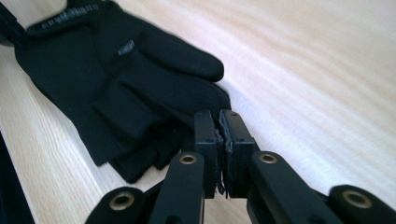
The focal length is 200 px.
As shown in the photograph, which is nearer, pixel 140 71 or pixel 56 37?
pixel 140 71

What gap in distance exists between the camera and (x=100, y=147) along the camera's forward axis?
128 mm

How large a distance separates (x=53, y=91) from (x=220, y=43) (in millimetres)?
145

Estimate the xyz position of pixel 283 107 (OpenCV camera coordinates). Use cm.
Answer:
(6.5, -0.3, 15.4)

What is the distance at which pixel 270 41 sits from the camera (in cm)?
18.3

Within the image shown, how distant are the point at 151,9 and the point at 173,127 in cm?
14.6

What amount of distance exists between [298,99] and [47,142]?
0.654 feet

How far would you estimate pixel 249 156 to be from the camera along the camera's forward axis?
7.5 centimetres

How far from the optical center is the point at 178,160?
0.070 meters

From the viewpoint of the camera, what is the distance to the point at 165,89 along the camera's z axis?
0.138 metres

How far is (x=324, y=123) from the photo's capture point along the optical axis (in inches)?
5.76

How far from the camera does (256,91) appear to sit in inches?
6.40

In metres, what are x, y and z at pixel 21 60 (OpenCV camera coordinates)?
(-0.151, -0.044, 0.173)

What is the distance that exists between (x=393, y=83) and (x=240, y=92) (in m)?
0.116

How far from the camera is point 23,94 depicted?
18.3 cm

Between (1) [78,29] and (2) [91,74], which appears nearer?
(2) [91,74]

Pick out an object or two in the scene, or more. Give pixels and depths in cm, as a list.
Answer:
- glove [140, 94]: 14.5 cm
